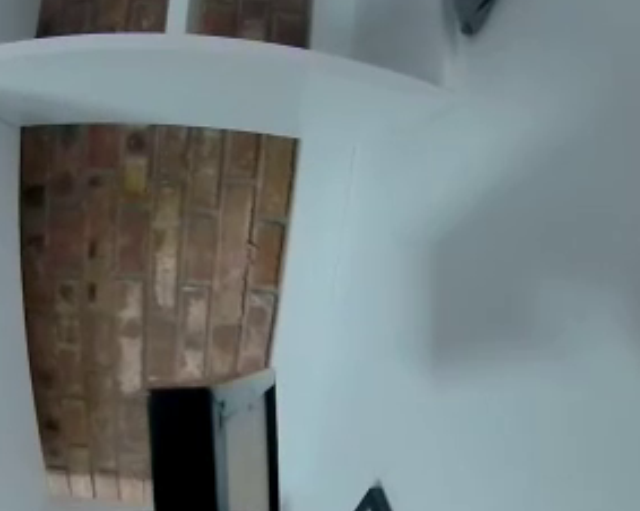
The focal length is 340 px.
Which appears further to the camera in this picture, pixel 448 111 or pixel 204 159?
pixel 204 159

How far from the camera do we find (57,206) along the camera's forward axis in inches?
18.53

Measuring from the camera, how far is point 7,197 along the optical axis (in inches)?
14.40

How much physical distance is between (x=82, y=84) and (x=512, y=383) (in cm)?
45.2

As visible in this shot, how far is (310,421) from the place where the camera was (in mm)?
534

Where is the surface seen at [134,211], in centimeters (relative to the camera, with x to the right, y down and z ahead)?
(-29.4, -8.6, 51.6)

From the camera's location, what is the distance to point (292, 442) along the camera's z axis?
0.551 metres

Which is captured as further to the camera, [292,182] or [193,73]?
[292,182]

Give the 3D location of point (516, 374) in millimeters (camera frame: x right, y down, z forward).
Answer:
(138, 72, 224)

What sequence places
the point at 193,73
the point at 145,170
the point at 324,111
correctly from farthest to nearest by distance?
1. the point at 145,170
2. the point at 324,111
3. the point at 193,73

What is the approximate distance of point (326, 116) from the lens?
1.385 ft

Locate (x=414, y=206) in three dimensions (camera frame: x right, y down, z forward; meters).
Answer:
(0.097, -0.051, 0.374)

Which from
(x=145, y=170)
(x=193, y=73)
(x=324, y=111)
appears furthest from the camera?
(x=145, y=170)

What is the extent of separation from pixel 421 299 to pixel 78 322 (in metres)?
0.539

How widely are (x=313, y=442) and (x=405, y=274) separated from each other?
0.325m

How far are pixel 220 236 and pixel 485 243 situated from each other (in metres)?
0.411

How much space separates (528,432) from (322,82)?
0.322 m

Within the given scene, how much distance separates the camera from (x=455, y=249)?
1.012 feet

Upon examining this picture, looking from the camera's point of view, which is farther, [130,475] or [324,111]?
[130,475]

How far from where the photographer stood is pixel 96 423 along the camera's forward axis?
506 mm

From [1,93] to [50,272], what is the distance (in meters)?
0.322

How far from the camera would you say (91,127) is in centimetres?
48.4

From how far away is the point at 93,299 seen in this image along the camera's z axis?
19.63 inches
